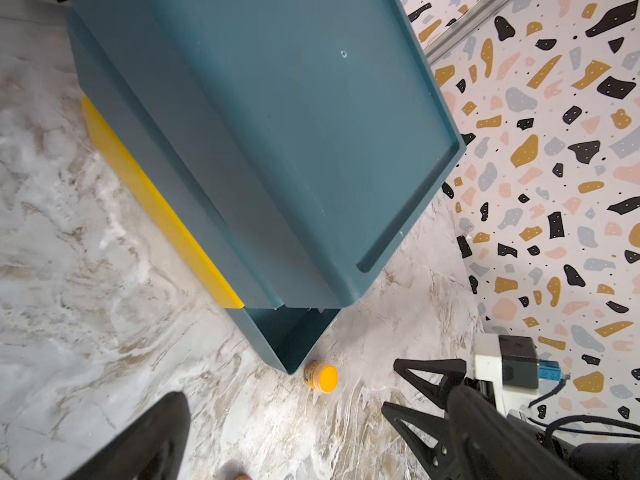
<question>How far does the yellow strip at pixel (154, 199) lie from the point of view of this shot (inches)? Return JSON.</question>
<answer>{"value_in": 9.2}</answer>
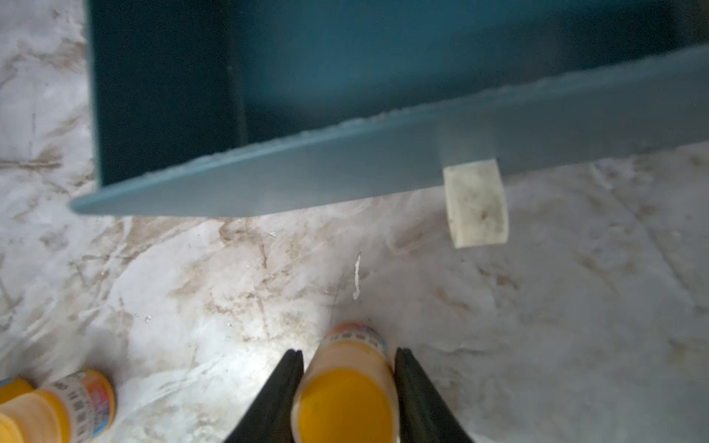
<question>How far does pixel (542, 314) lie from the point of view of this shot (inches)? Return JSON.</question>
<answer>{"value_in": 3.8}</answer>
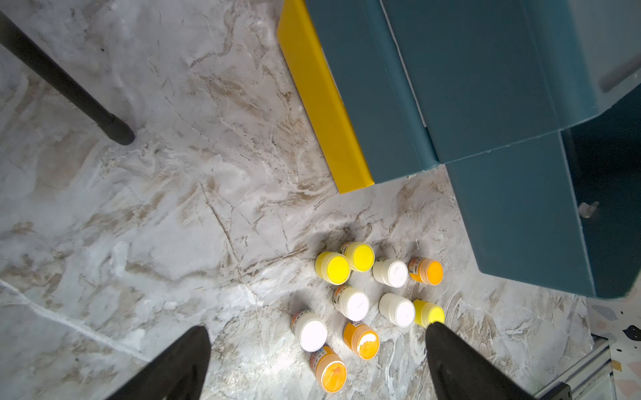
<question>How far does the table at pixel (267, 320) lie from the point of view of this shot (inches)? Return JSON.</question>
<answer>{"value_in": 10.1}</answer>
